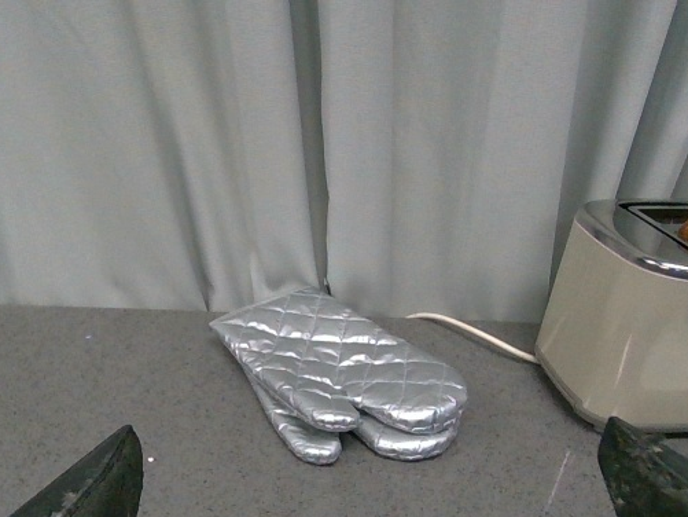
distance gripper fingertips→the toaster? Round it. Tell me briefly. From the fingertips, the distance to the toaster comes to 44 cm.
